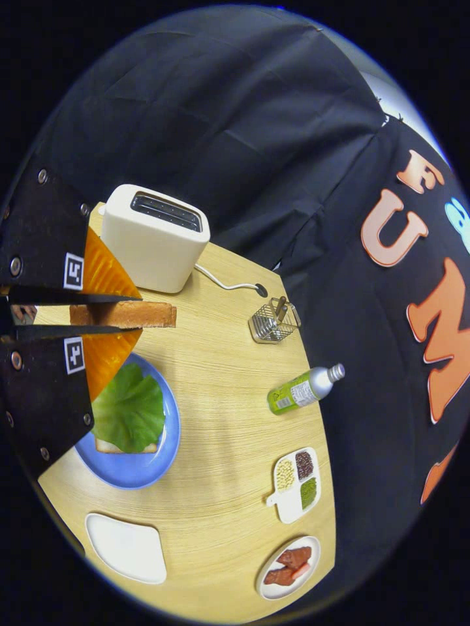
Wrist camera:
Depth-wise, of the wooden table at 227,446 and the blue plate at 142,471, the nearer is the blue plate.
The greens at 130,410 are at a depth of 24.1 centimetres.
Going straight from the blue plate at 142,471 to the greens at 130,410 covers 9.3 centimetres.
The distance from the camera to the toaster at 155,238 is 31.0 centimetres.
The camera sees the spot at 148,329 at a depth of 36.7 centimetres.
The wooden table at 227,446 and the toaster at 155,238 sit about 38.3 centimetres from each other.
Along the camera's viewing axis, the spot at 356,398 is 51.4 centimetres out.
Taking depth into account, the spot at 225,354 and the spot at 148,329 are 19.4 centimetres apart.
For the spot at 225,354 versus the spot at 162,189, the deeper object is the spot at 162,189.
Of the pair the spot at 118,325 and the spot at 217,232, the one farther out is the spot at 217,232.
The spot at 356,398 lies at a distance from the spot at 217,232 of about 101.3 centimetres.
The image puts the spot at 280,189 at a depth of 90.4 centimetres.
